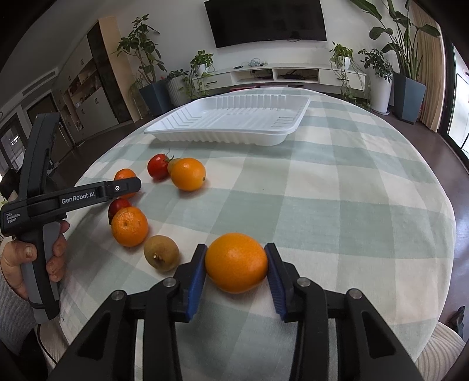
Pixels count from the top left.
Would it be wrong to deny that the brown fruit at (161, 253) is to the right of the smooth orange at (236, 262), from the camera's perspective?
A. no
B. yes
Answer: A.
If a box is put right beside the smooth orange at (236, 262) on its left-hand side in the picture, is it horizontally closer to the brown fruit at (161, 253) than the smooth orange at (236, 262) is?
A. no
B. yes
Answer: B.
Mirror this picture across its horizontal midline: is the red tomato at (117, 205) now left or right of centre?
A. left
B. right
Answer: A.
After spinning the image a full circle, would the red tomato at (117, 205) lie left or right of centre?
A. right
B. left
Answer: B.
